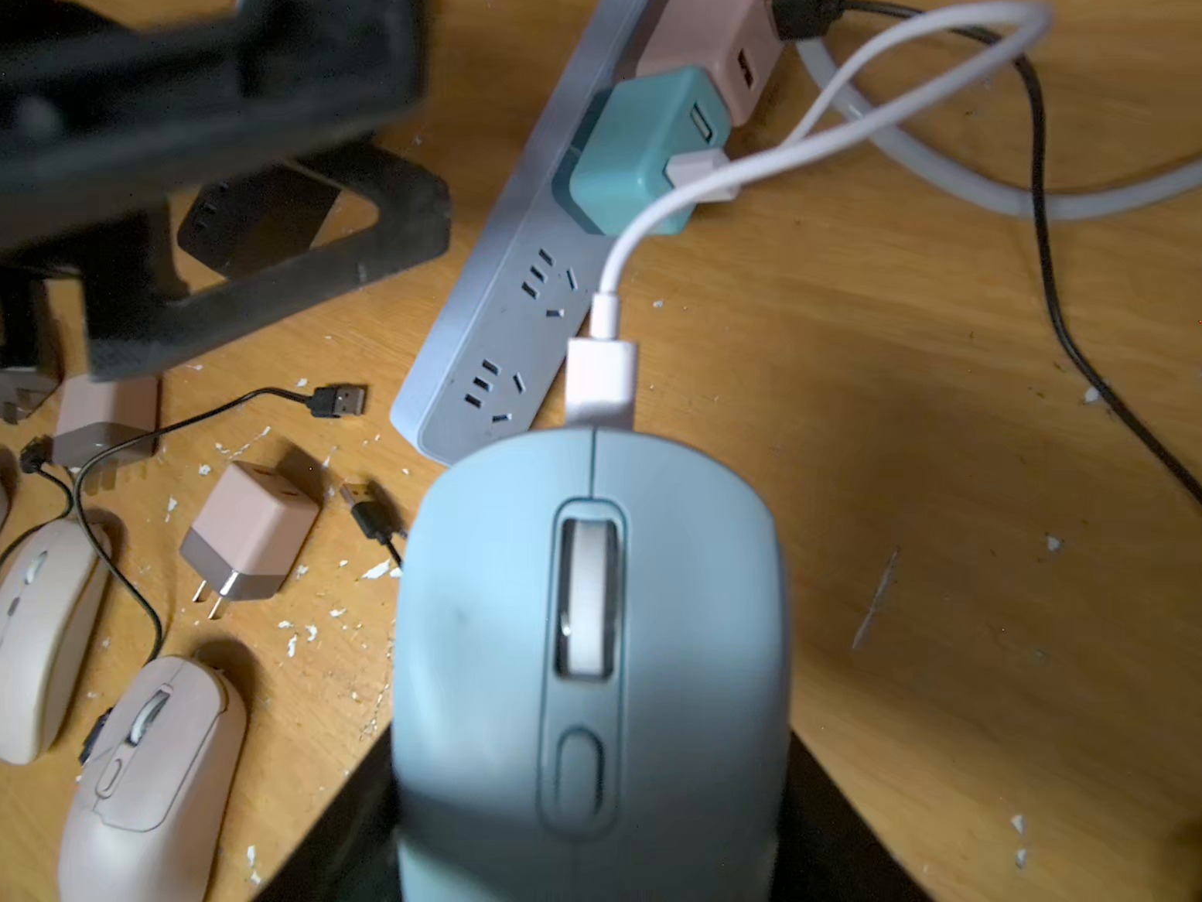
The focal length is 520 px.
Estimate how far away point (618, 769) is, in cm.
6.3
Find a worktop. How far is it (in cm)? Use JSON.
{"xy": [940, 456], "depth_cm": 16.4}
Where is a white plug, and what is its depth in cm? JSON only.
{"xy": [602, 377], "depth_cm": 9.0}
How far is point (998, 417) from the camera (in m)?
0.161
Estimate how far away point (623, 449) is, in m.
0.072
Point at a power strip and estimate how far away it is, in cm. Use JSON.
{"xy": [496, 312], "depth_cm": 18.0}
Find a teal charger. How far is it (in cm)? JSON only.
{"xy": [633, 152], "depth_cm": 15.9}
